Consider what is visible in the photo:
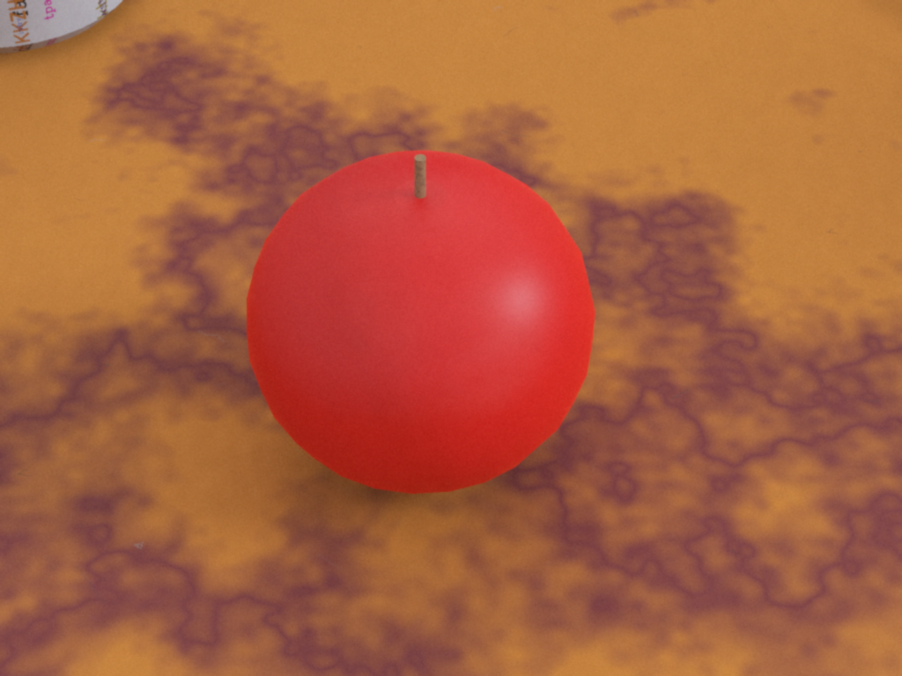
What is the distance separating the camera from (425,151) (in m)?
0.398

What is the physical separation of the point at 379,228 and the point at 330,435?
4.7cm

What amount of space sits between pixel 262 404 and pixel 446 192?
0.088 meters

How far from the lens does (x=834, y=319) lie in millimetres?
460

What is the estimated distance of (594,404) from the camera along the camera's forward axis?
435mm

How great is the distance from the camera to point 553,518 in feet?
1.333

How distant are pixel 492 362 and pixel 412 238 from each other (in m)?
0.032

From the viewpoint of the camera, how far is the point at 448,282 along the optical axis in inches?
14.30

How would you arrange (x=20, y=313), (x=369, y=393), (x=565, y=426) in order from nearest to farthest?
1. (x=369, y=393)
2. (x=565, y=426)
3. (x=20, y=313)

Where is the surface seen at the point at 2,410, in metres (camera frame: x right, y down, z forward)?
(-0.113, 0.018, 0.431)

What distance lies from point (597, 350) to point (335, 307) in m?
0.106

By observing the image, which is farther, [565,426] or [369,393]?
[565,426]

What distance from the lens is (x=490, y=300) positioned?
365 millimetres

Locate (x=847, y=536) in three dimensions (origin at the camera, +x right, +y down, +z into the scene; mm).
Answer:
(94, 47, 403)

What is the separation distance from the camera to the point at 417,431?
14.51 inches

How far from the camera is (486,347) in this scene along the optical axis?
0.364 meters

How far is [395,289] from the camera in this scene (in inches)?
14.27

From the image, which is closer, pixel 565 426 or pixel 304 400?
pixel 304 400

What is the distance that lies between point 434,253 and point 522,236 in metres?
0.022

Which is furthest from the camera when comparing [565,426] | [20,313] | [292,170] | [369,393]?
[292,170]

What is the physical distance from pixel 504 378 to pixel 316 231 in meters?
0.052

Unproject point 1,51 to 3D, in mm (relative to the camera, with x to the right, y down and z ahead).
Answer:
(-144, -92, 547)
